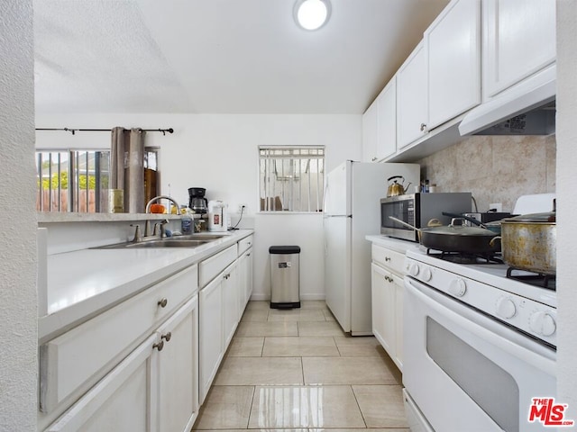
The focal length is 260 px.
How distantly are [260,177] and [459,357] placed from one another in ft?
9.51

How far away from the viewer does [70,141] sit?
3400 millimetres

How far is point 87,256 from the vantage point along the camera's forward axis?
3.59 ft

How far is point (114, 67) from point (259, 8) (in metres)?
1.64

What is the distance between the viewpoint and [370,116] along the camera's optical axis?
2.98 meters

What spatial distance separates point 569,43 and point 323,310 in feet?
9.39

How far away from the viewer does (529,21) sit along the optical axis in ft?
3.40

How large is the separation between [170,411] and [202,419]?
22.1 inches

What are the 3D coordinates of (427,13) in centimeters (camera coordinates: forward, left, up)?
(207, -113, 163)

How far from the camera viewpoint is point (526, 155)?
1.35 metres

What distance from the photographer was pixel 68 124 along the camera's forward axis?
339 centimetres

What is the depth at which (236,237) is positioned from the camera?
2.20 meters

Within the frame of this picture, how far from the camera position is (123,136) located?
3307 millimetres

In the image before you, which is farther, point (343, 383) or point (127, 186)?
point (127, 186)

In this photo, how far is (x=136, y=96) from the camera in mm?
3049

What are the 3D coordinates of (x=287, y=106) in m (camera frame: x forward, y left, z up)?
(3.19, 0.02, 1.36)

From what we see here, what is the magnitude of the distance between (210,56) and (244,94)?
56 centimetres

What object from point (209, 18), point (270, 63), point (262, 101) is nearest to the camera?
point (209, 18)

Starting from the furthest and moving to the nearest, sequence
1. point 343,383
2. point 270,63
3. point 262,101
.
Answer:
point 262,101, point 270,63, point 343,383

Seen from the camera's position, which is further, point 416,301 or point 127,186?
point 127,186

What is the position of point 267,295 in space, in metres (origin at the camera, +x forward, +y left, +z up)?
(3.32, 0.27, -1.03)

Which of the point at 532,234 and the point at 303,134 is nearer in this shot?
the point at 532,234

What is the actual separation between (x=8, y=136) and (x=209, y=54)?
2605 mm
